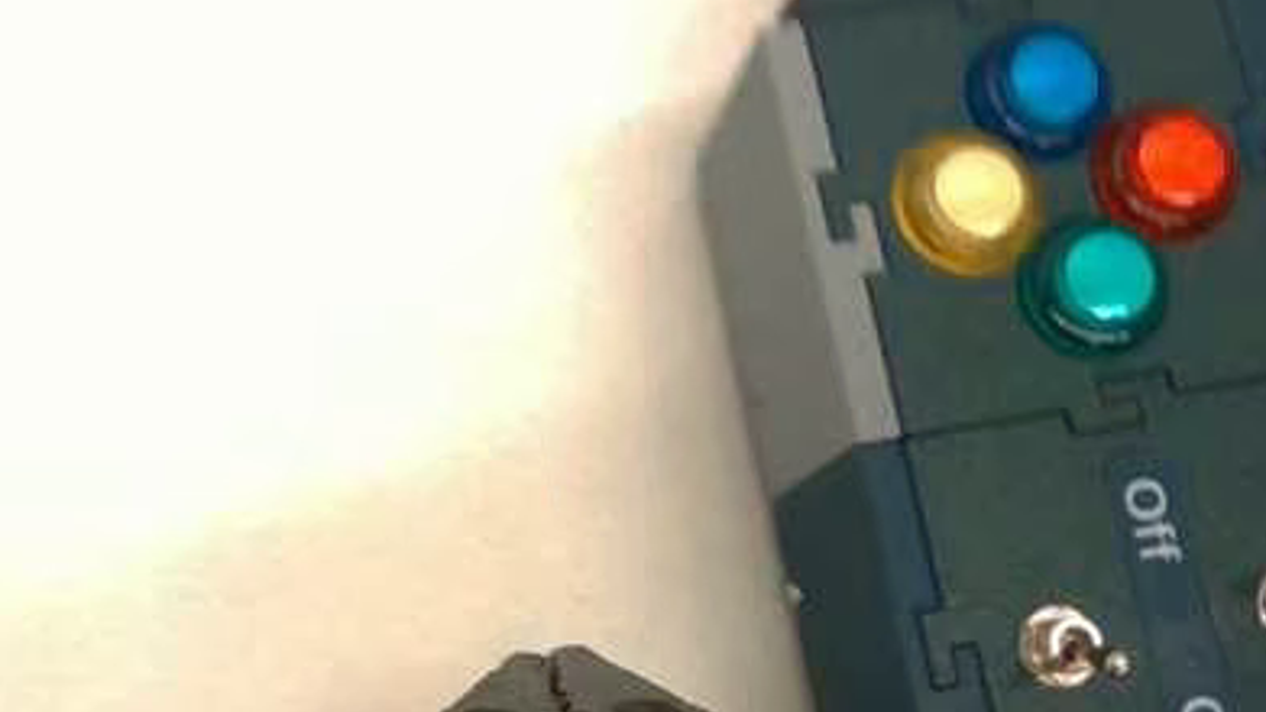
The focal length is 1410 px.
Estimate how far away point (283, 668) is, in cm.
36.3
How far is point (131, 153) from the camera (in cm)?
38.4
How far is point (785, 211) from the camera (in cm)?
31.5
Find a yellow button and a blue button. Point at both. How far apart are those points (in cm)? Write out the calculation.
Yellow button: pixel (963, 186), depth: about 29.7 cm
Blue button: pixel (1040, 95), depth: about 30.2 cm
Offset across the image: about 2.8 cm
Depth offset = 30.2 - 29.7 = 0.5 cm
Distance = sqrt(offset across the image^2 + depth offset^2) = sqrt(2.8^2 + 0.5^2) = 2.8 cm
